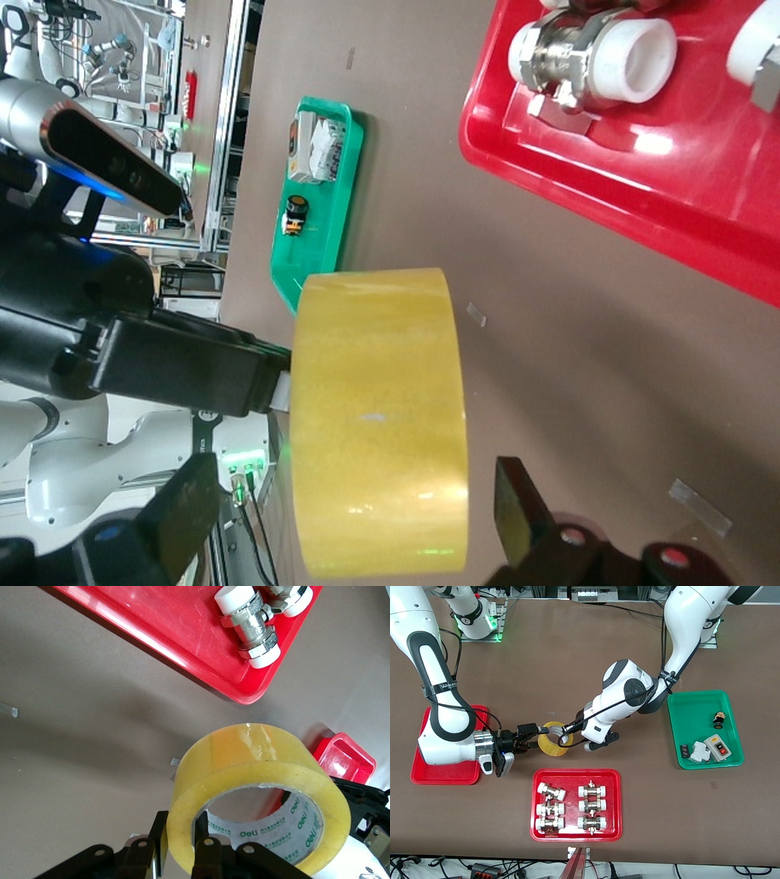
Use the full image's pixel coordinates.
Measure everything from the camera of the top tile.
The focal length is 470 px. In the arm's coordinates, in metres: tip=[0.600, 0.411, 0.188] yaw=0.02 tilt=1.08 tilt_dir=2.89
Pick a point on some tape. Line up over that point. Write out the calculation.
Tape: at (376, 414)
Spot straight below the gripper: (676, 419)
Error right in the picture ≈ 0.017 m (measured in the arm's xy plane; from this camera angle, the point appears left of the landing spot)
Error up in the picture ≈ 0.020 m
Picture right, in the arm's axes = (cos(yaw), sin(yaw)) = (cos(0.02), sin(0.02)) = (1.000, 0.020)
Picture up, in the arm's axes = (-sin(yaw), cos(yaw)) = (-0.020, 1.000)
Move = error right × picture right + error up × picture up = 0.017 × (1.000, 0.020) + 0.020 × (-0.020, 1.000) = (0.017, 0.020) m
Target = tip + move = (0.600, 0.411) + (0.017, 0.020) = (0.617, 0.431) m
Length of the move = √(0.017² + 0.020²) = 0.026 m
Lined up before the move (within 0.02 m)? 0.026 ≥ 0.02, so no
